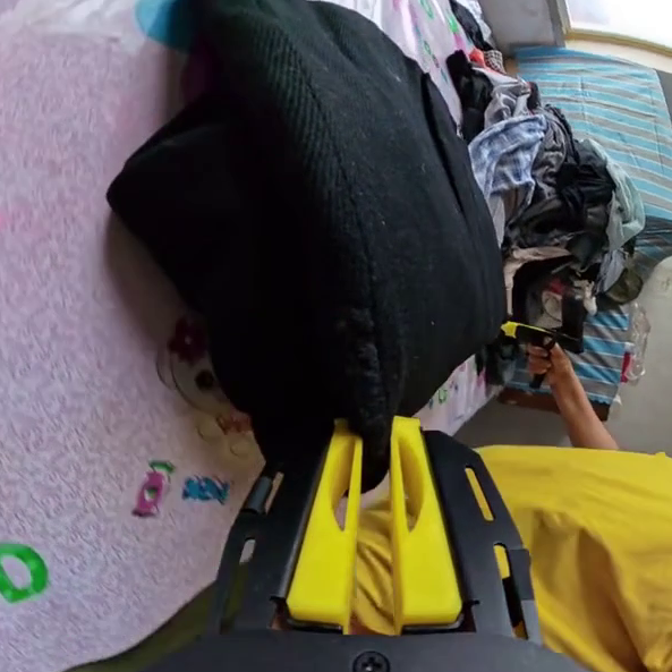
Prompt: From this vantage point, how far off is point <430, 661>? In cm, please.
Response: 3.2 centimetres

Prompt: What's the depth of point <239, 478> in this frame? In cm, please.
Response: 25.4 centimetres

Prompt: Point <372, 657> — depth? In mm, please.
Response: 35 millimetres

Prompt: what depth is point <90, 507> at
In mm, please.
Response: 150 millimetres

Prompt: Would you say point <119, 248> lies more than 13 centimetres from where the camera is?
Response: yep

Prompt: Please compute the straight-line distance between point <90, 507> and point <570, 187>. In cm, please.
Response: 124.8 centimetres

